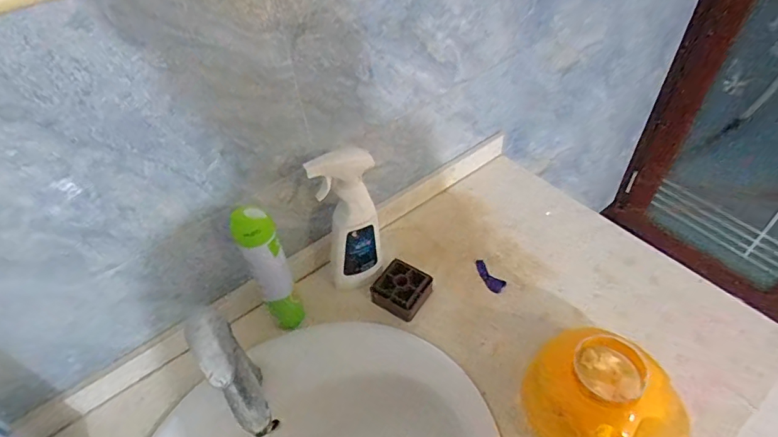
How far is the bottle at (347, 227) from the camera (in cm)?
70.4
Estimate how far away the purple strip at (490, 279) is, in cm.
77.6
